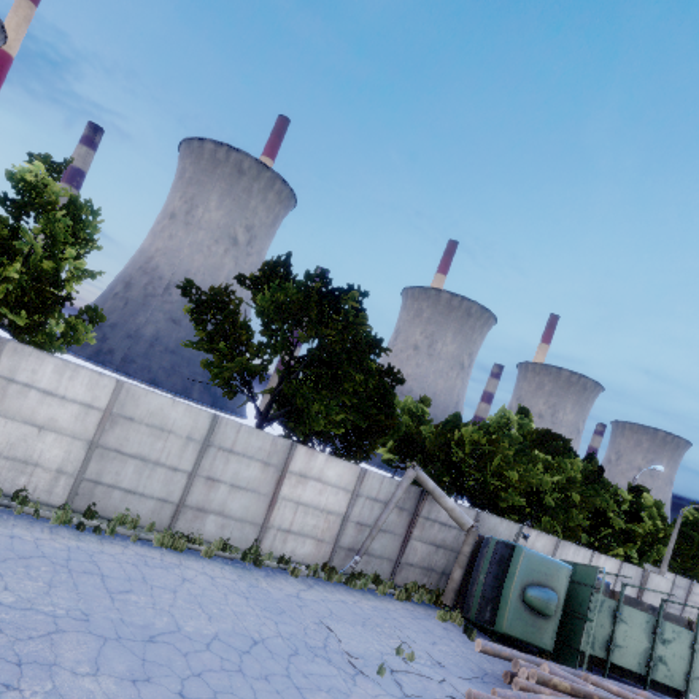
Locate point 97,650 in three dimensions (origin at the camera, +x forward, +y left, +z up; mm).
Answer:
(7533, 4018, -4799)

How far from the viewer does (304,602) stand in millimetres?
13261

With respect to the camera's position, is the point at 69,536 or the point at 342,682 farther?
the point at 69,536

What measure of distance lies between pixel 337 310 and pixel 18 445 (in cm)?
1071

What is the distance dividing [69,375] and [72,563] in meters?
4.84

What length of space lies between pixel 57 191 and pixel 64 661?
12.2 m

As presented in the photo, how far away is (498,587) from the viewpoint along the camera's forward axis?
17402mm

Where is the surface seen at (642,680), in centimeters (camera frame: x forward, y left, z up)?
(1810, -1023, -1174)

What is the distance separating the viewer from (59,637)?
744 cm

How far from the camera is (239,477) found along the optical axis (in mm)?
15372

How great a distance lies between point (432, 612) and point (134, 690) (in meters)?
12.7

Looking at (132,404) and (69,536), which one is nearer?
(69,536)

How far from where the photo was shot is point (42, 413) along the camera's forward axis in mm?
12357

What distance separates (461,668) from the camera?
13046 millimetres

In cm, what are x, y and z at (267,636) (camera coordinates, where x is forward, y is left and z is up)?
(1045, 179, -617)

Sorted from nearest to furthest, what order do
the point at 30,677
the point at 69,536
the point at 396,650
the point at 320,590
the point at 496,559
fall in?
the point at 30,677
the point at 69,536
the point at 396,650
the point at 320,590
the point at 496,559

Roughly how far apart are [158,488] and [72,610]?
18.8ft

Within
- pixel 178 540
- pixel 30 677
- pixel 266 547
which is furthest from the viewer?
pixel 266 547

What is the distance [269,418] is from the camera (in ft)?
64.7

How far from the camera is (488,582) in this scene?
1729 centimetres

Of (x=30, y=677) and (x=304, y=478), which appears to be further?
(x=304, y=478)

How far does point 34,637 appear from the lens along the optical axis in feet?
23.6

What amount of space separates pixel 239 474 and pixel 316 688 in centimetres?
725
